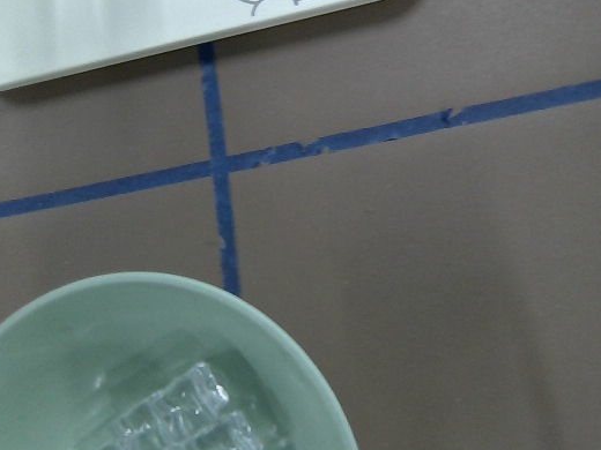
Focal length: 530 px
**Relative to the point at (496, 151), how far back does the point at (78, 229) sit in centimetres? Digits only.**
4.3

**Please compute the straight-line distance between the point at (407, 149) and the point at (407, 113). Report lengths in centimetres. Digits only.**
2.1

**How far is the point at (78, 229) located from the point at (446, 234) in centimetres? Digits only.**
21.4

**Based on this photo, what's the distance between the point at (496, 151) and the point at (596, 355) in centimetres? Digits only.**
11.2

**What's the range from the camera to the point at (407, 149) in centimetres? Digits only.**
29.0

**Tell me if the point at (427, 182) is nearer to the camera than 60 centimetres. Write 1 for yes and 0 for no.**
1

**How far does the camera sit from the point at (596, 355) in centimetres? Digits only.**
25.4

